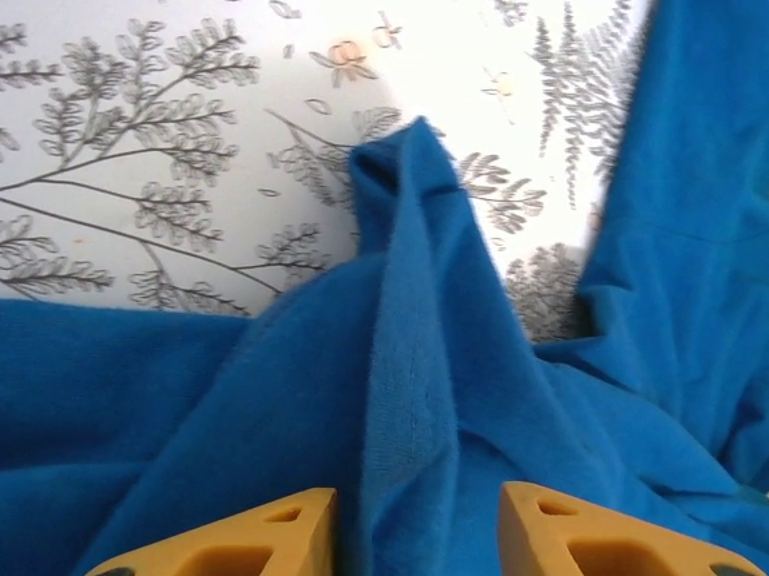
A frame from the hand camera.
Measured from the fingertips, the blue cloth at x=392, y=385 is 23 millimeters away.
